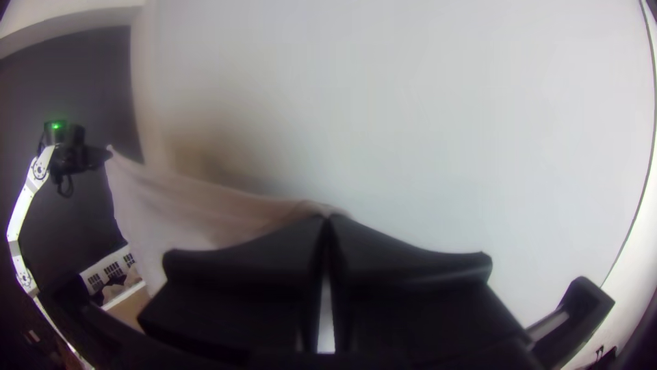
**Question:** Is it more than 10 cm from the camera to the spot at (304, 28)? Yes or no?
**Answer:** yes

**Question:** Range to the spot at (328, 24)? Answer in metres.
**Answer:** Looks like 0.303 m.

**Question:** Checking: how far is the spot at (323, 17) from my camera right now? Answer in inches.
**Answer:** Its depth is about 11.9 in.

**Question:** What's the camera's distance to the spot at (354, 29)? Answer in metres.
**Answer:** Roughly 0.297 m from the viewpoint.

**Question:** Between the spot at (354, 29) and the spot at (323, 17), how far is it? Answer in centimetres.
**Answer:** It's about 5.0 cm.

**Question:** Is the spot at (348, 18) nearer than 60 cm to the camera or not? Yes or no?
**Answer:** yes

